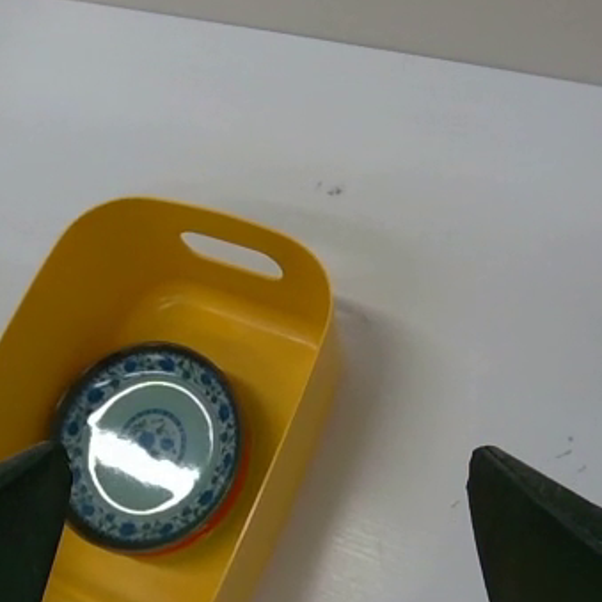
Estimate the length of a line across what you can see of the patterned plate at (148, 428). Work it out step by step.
Physical span ≈ 14.6 cm
Edge pixels: (130, 349), (170, 544)
Span in pixels = √((170 − 130)² + (544 − 349)²) = 199 px
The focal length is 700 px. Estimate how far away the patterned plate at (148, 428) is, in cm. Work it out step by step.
Depth = focal length × physical span / span in pixels = 700 × 14.6 / 199 = 51.4 cm
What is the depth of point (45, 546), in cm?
13.6
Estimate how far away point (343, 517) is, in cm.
48.8
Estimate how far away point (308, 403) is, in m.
0.431
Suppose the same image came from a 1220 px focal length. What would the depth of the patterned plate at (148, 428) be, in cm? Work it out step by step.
Depth = focal length × physical span / span in pixels = 1220 × 14.6 / 199 = 89.5 cm
